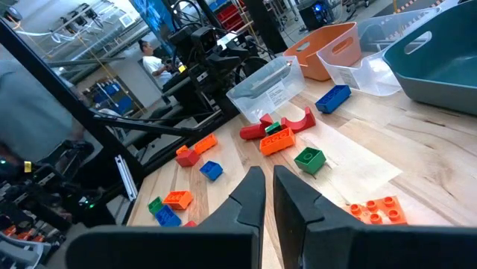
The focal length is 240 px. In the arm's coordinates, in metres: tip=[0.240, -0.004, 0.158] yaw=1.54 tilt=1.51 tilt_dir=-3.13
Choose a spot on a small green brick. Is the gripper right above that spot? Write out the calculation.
Small green brick: pixel (154, 206)
Spot straight below the gripper: below the picture
Error right in the picture ≈ -0.297 m
Error up in the picture ≈ 0.284 m
Picture right, in the arm's axes = (cos(yaw), sin(yaw)) = (cos(1.54), sin(1.54)) = (0.031, 1.000)
Picture up, in the arm's axes = (-sin(yaw), cos(yaw)) = (-1.000, 0.031)
Move = error right · picture right + error up · picture up = -0.297 · (0.031, 1.000) + 0.284 · (-1.000, 0.031) = (-0.293, -0.288) m
Target = tip + move = (0.240, -0.004) + (-0.293, -0.288) = (-0.053, -0.292) m
Distance to move = √((-0.293)² + (-0.288)²) = 0.411 m
Lined up (within 0.02 m)? 0.411 ≥ 0.02, so no
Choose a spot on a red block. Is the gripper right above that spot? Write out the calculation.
Red block: pixel (300, 125)
Spot straight below the gripper: below the picture
Error right in the picture ≈ 0.025 m
Error up in the picture ≈ 0.328 m
Picture right, in the arm's axes = (cos(yaw), sin(yaw)) = (cos(1.54), sin(1.54)) = (0.031, 1.000)
Picture up, in the arm's axes = (-sin(yaw), cos(yaw)) = (-1.000, 0.031)
Move = error right · picture right + error up · picture up = 0.025 · (0.031, 1.000) + 0.328 · (-1.000, 0.031) = (-0.327, 0.035) m
Target = tip + move = (0.240, -0.004) + (-0.327, 0.035) = (-0.087, 0.031) m
Distance to move = √((-0.327)² + 0.035²) = 0.329 m
Lined up (within 0.02 m)? 0.329 ≥ 0.02, so no
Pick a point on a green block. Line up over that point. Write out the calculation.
Green block: pixel (310, 160)
Spot straight below the gripper: below the picture
Error right in the picture ≈ 0.012 m
Error up in the picture ≈ 0.213 m
Picture right, in the arm's axes = (cos(yaw), sin(yaw)) = (cos(1.54), sin(1.54)) = (0.031, 1.000)
Picture up, in the arm's axes = (-sin(yaw), cos(yaw)) = (-1.000, 0.031)
Move = error right · picture right + error up · picture up = 0.012 · (0.031, 1.000) + 0.213 · (-1.000, 0.031) = (-0.213, 0.019) m
Target = tip + move = (0.240, -0.004) + (-0.213, 0.019) = (0.027, 0.015) m
Distance to move = √((-0.213)² + 0.019²) = 0.214 m
Lined up to begin with (within 0.02 m)? 0.214 ≥ 0.02, so no
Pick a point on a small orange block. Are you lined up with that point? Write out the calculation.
Small orange block: pixel (177, 199)
Spot straight below the gripper: below the picture
Error right in the picture ≈ -0.241 m
Error up in the picture ≈ 0.276 m
Picture right, in the arm's axes = (cos(yaw), sin(yaw)) = (cos(1.54), sin(1.54)) = (0.031, 1.000)
Picture up, in the arm's axes = (-sin(yaw), cos(yaw)) = (-1.000, 0.031)
Move = error right · picture right + error up · picture up = -0.241 · (0.031, 1.000) + 0.276 · (-1.000, 0.031) = (-0.283, -0.232) m
Target = tip + move = (0.240, -0.004) + (-0.283, -0.232) = (-0.043, -0.236) m
Distance to move = √((-0.283)² + (-0.232)²) = 0.366 m
Lined up (within 0.02 m)? 0.366 ≥ 0.02, so no
